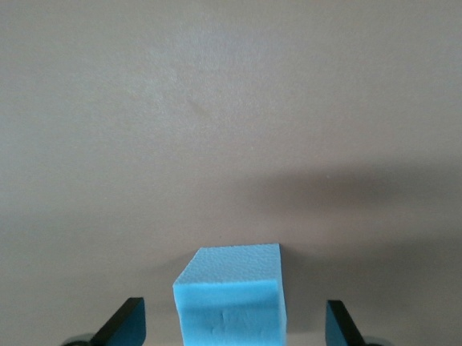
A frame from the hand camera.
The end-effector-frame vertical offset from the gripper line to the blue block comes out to 0.9 cm up.
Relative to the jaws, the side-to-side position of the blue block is 0.5 cm to the left.
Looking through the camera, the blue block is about 16.2 cm away.
